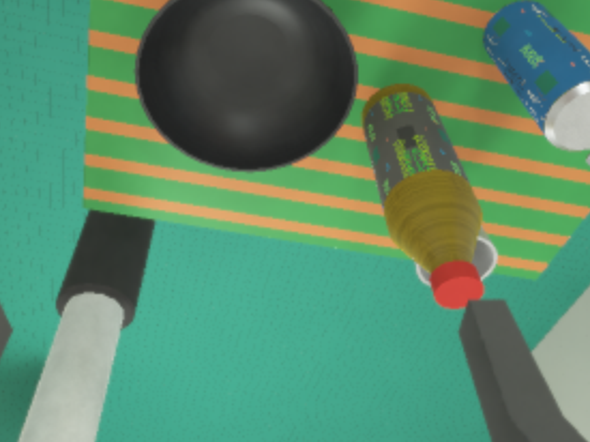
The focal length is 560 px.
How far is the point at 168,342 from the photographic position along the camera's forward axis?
225.1 cm

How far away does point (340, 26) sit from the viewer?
14.94 inches

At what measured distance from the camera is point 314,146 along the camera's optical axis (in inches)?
17.83

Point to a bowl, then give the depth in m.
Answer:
(245,71), 0.459 m

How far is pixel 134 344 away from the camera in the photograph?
7.390 ft

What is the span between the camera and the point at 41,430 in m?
0.495

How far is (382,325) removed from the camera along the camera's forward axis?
7.300 ft

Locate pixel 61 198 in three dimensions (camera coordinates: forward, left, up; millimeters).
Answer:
(1717, 736, 72)

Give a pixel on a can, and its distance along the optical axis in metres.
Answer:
[556,78], 0.353 metres

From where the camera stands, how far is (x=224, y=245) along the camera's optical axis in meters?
1.891

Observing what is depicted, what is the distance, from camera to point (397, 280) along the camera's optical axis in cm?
204.7

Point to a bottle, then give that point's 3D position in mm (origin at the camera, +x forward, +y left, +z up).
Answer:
(423,189), at (379, -85, 22)

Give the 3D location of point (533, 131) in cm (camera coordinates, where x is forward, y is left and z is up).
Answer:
(52.1, -21.8, 8.3)
